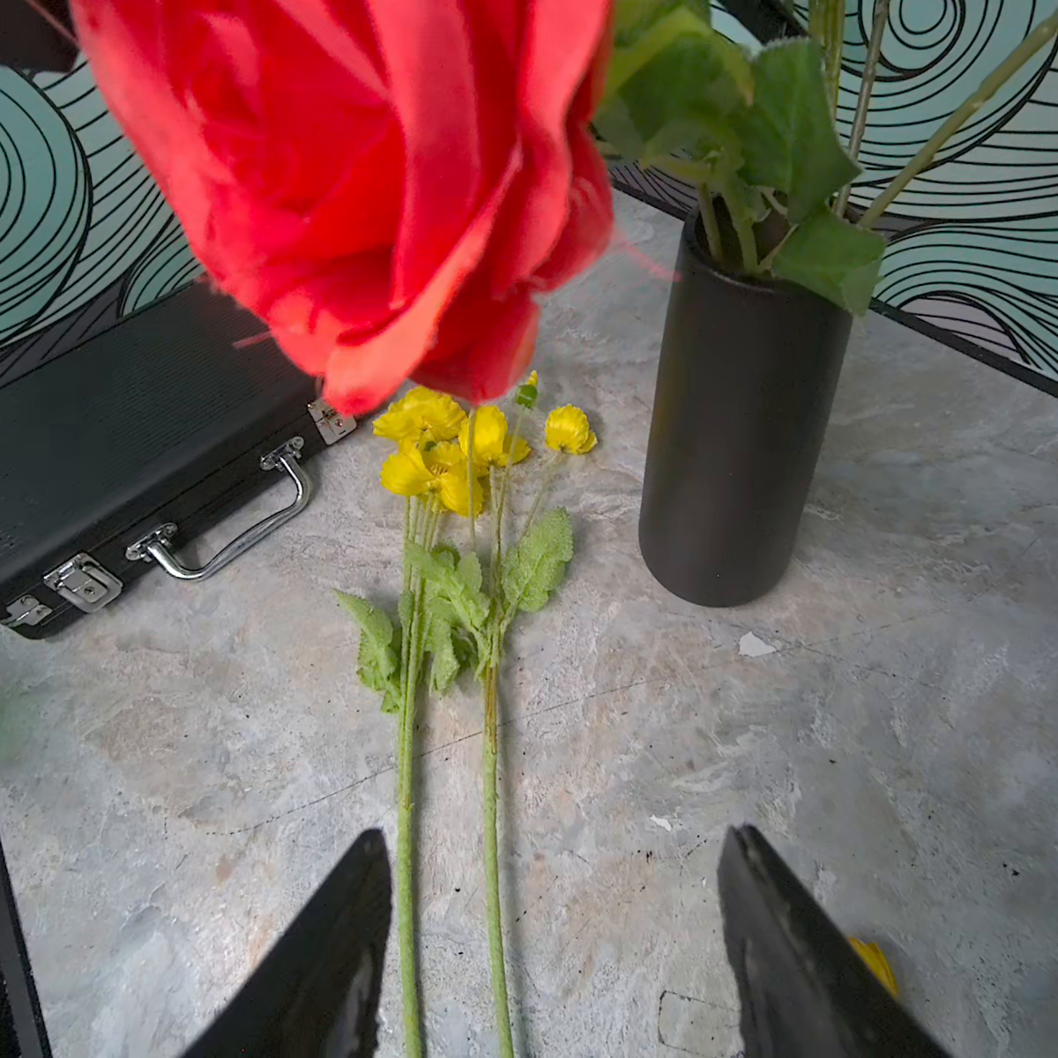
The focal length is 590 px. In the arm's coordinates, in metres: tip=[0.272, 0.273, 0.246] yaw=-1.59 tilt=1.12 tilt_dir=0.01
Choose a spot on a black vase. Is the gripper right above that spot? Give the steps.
Black vase: pixel (755, 339)
Where the gripper would land: (581, 965)
Offset right in the image ≈ 0.081 m
Offset up in the image ≈ 0.183 m
Image right, in the arm's axes = (cos(yaw), sin(yaw)) = (cos(-1.59), sin(-1.59)) = (-0.019, -1.000)
Image up, in the arm's axes = (-sin(yaw), cos(yaw)) = (1.000, -0.019)
Move = offset right * image right + offset up * image up = 0.081 * (-0.019, -1.000) + 0.183 * (1.000, -0.019) = (0.181, -0.084) m
Goal = tip + move = (0.272, 0.273) + (0.181, -0.084) = (0.453, 0.189) m
Length of the move = sqrt(0.181^2 + (-0.084)^2) = 0.200 m
Lined up (within 0.02 m)? 0.200 >= 0.02, so no
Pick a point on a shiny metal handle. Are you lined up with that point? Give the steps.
Shiny metal handle: pixel (150, 548)
Where the gripper would land: (581, 965)
Offset right in the image ≈ -0.293 m
Offset up in the image ≈ 0.221 m
Image right, in the arm's axes = (cos(yaw), sin(yaw)) = (cos(-1.59), sin(-1.59)) = (-0.019, -1.000)
Image up, in the arm's axes = (-sin(yaw), cos(yaw)) = (1.000, -0.019)
Move = offset right * image right + offset up * image up = -0.293 * (-0.019, -1.000) + 0.221 * (1.000, -0.019) = (0.227, 0.289) m
Goal = tip + move = (0.272, 0.273) + (0.227, 0.289) = (0.499, 0.562) m
Length of the move = sqrt(0.227^2 + 0.289^2) = 0.367 m
Lined up (within 0.02 m)? 0.367 >= 0.02, so no
